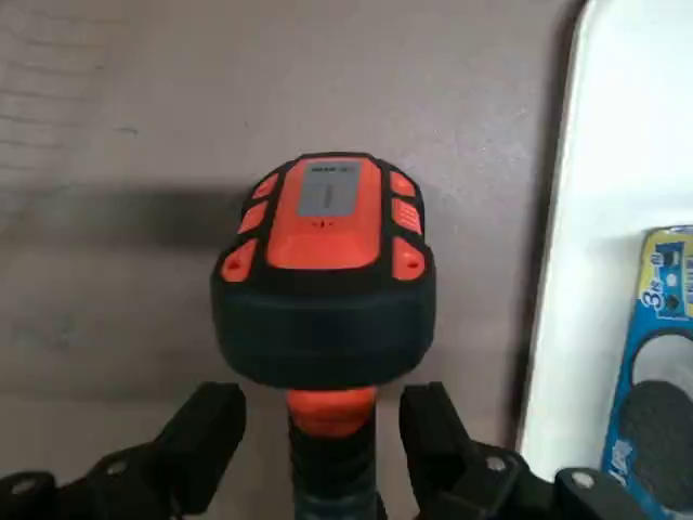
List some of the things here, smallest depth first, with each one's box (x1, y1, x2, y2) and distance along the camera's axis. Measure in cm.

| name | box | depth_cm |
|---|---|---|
| orange black cordless drill | [211, 153, 435, 520] | 10.8 |
| blue sponge package | [602, 226, 693, 519] | 18.4 |
| white tray | [519, 0, 693, 478] | 18.7 |

